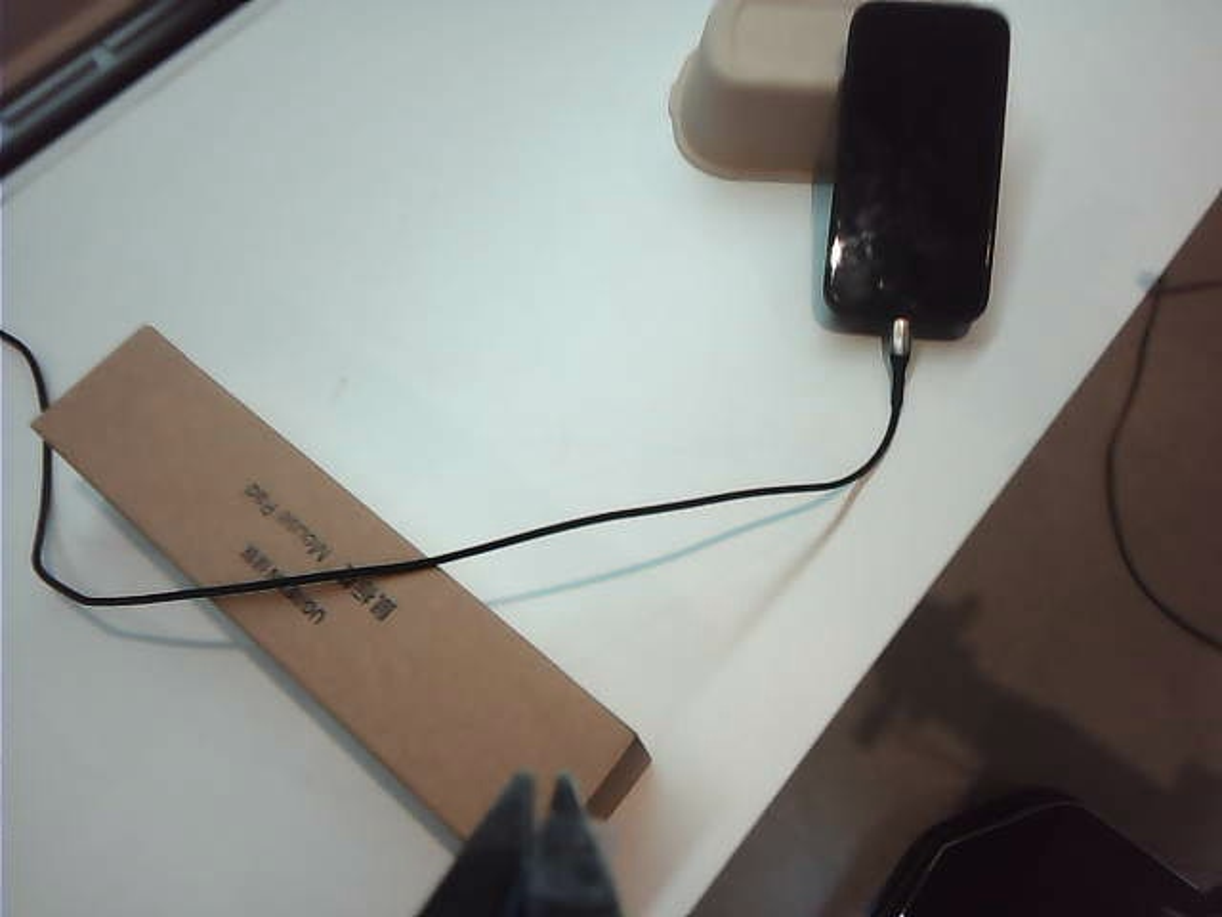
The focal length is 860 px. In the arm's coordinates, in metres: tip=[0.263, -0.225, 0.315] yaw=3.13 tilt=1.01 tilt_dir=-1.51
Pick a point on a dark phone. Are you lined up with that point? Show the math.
Dark phone: pixel (923, 90)
Spot straight below the gripper: (670, 902)
Error right in the picture ≈ 0.133 m
Error up in the picture ≈ 0.370 m
Picture right, in the arm's axes = (cos(yaw), sin(yaw)) = (cos(3.13), sin(3.13)) = (-1.000, 0.012)
Picture up, in the arm's axes = (-sin(yaw), cos(yaw)) = (-0.012, -1.000)
Move = error right × picture right + error up × picture up = 0.133 × (-1.000, 0.012) + 0.370 × (-0.012, -1.000) = (-0.137, -0.368) m
Target = tip + move = (0.263, -0.225) + (-0.137, -0.368) = (0.126, -0.593) m
Length of the move = √((-0.137)² + (-0.368)²) = 0.393 m
Lined up (within 0.02 m)? 0.393 ≥ 0.02, so no
